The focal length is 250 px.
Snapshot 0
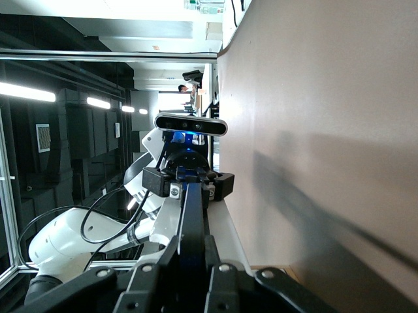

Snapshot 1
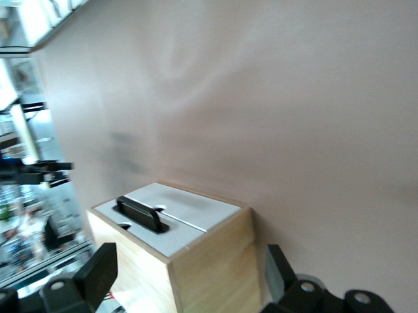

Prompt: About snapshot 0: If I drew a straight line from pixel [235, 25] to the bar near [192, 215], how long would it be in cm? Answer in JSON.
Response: {"answer_cm": 88.0}

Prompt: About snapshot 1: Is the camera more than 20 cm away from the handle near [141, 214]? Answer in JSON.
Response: {"answer": true}

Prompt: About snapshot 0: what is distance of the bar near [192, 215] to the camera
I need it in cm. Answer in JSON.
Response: {"answer_cm": 17.8}

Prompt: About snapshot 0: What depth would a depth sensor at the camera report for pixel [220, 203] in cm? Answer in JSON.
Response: {"answer_cm": 29.7}

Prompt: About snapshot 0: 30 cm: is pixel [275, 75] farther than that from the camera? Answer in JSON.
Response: {"answer": true}

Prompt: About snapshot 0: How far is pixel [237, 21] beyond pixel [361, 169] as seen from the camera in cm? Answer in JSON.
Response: {"answer_cm": 61.4}

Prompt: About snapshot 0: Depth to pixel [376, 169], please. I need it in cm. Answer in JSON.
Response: {"answer_cm": 20.9}

